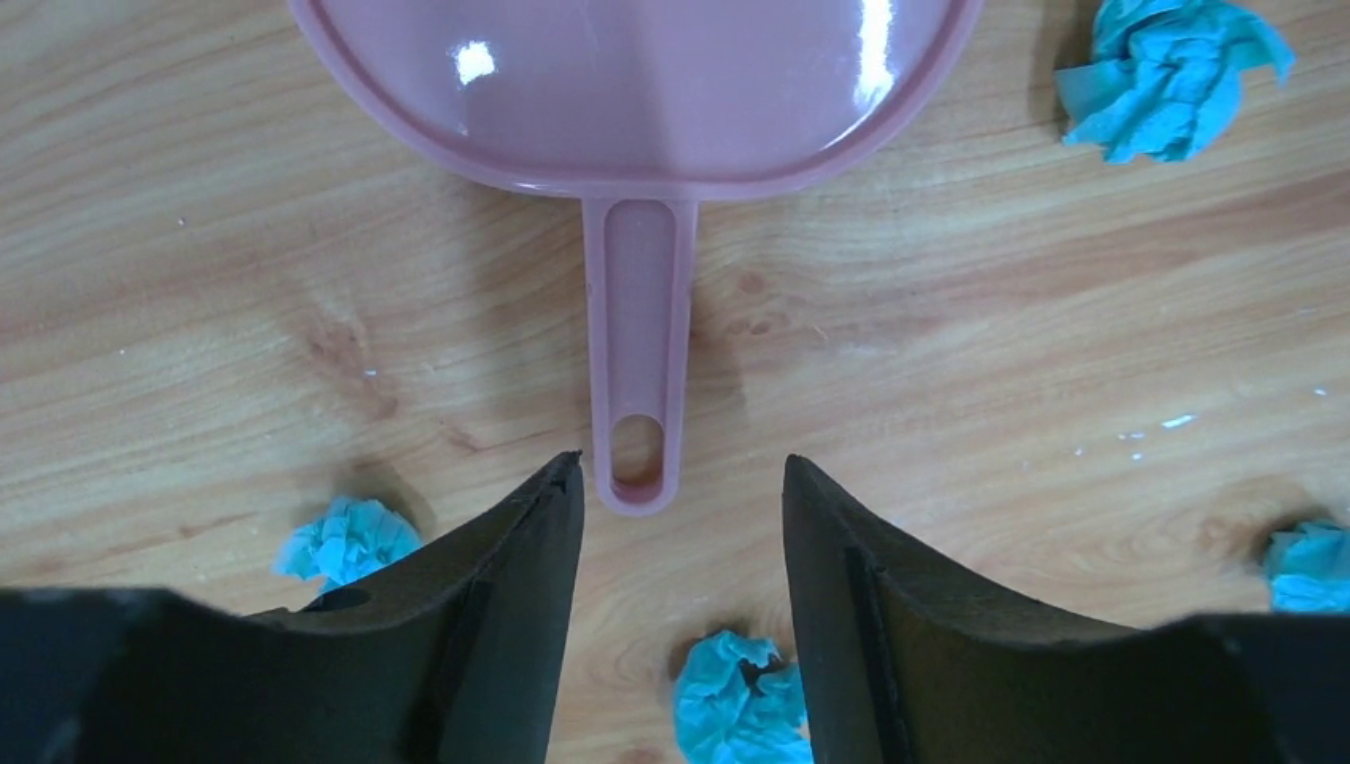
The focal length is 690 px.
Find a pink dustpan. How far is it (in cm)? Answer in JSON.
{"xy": [643, 107], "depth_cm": 13.0}
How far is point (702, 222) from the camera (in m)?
0.144
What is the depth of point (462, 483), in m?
0.172
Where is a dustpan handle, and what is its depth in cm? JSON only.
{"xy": [639, 231], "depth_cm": 14.3}
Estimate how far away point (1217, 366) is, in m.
0.175
